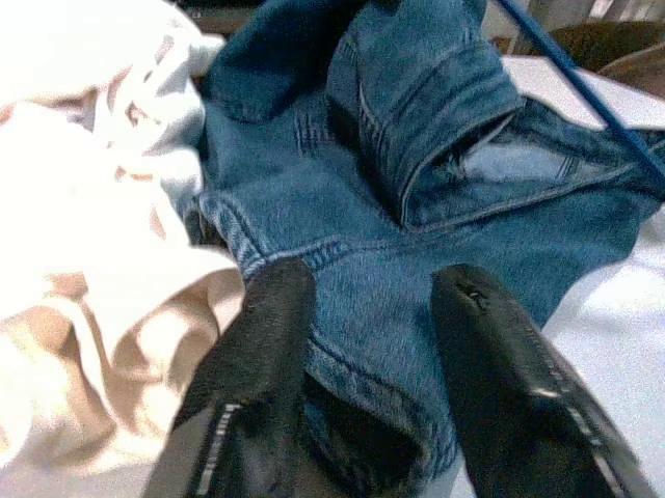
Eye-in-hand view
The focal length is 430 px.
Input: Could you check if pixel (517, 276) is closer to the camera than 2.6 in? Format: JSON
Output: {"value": false}
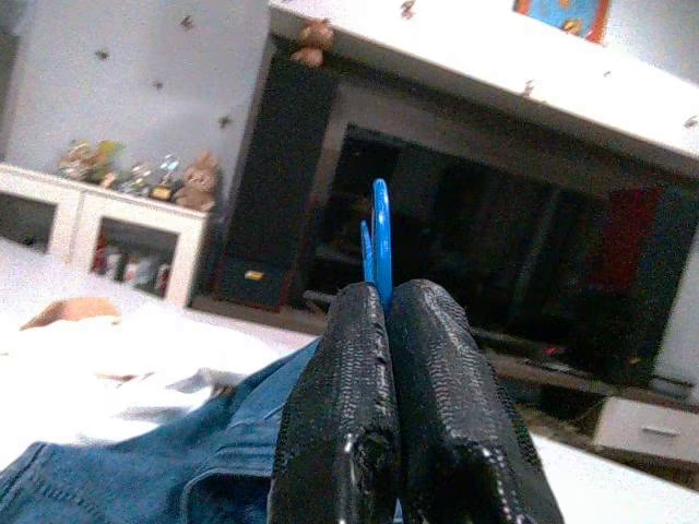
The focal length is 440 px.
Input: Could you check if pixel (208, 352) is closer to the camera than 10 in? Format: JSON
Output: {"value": false}
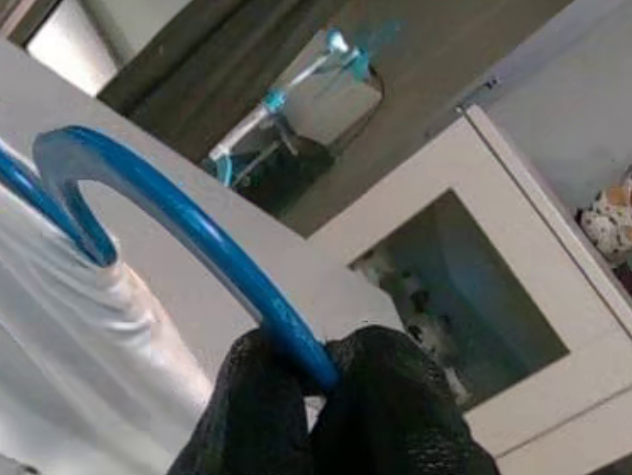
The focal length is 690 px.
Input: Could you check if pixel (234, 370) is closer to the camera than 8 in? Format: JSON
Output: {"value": true}
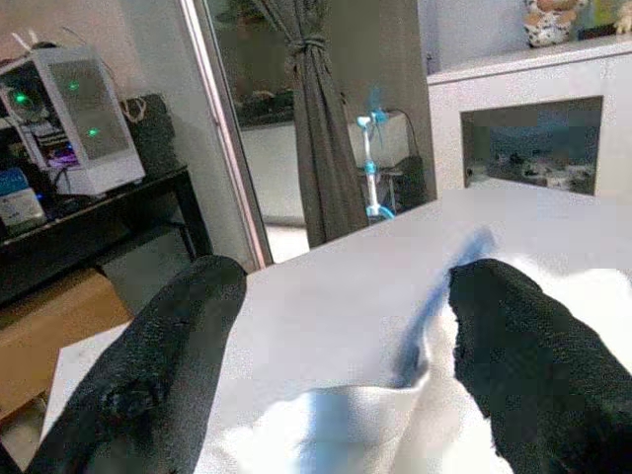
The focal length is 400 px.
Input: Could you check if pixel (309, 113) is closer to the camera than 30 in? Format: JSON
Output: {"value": false}
